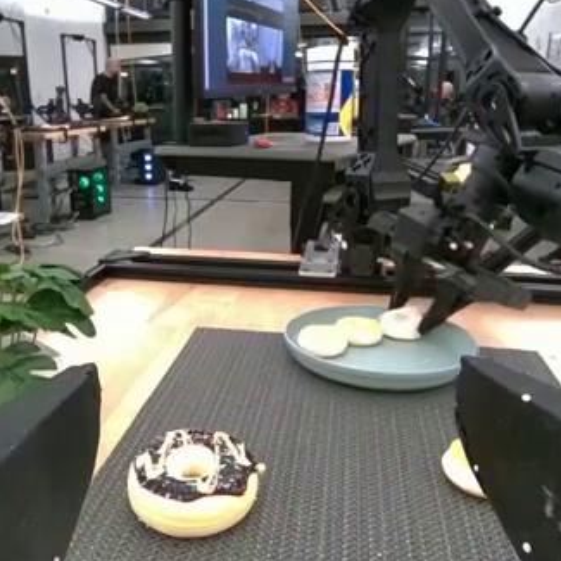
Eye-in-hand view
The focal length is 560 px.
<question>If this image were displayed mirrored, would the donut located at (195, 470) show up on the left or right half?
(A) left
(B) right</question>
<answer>B</answer>
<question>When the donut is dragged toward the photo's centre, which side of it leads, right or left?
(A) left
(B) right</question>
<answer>B</answer>
